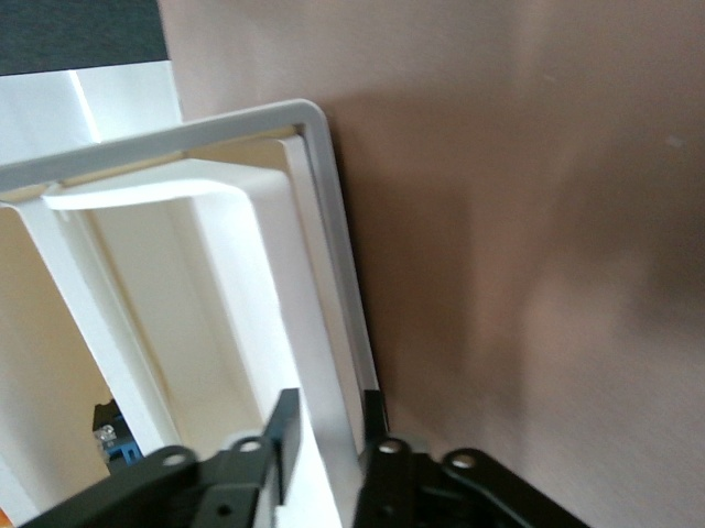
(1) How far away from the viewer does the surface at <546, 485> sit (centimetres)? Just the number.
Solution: 19.4
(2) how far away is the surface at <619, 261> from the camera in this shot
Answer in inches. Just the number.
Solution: 5.2
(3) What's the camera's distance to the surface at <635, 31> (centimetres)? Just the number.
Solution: 10.9
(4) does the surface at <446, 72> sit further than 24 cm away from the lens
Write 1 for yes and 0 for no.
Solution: 0
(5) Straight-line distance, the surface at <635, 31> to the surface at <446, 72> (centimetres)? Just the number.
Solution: 7.1
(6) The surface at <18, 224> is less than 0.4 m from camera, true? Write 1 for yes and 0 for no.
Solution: 1
